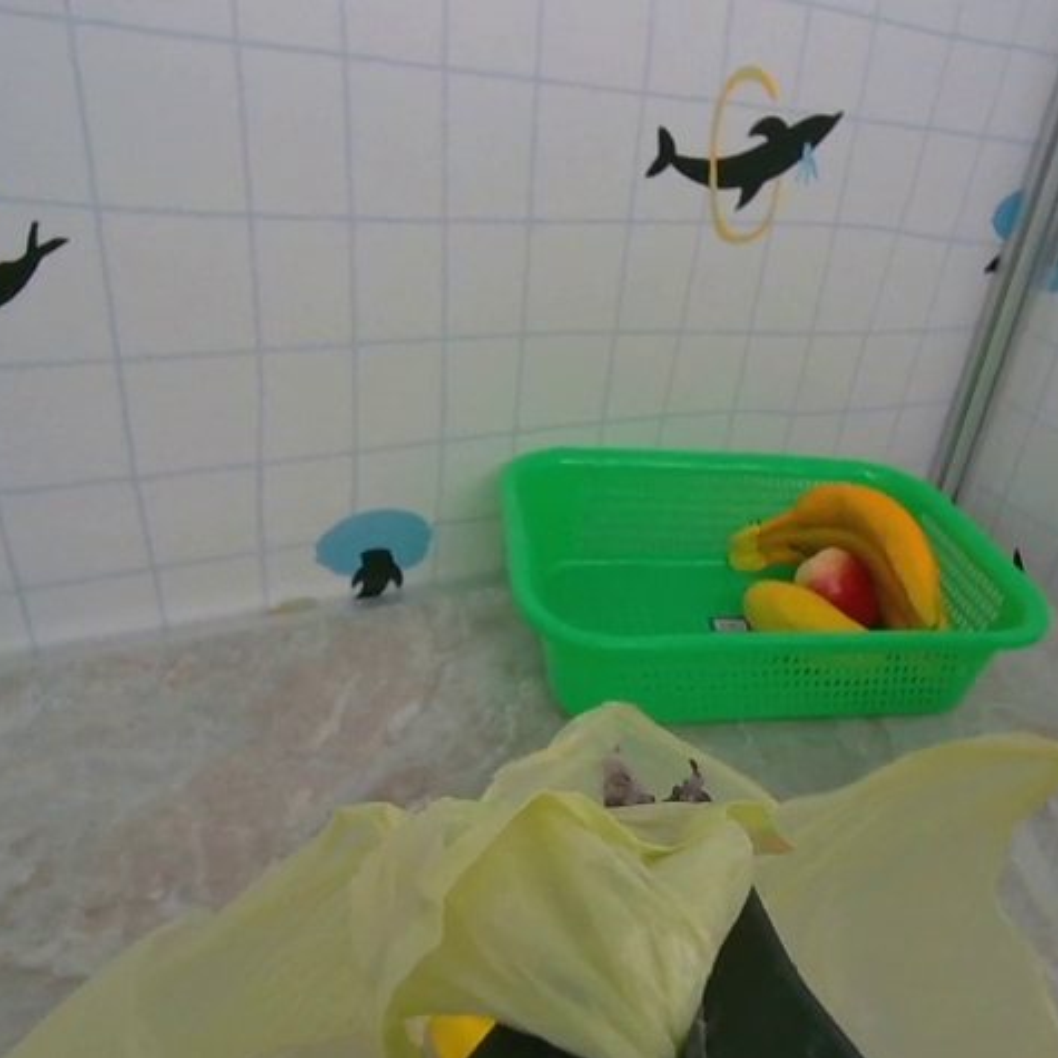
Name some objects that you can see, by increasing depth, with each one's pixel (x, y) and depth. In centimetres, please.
banana: [769, 604]; 66.9 cm
banana: [865, 522]; 69.0 cm
red apple: [838, 575]; 69.6 cm
green plastic basket: [615, 557]; 75.3 cm

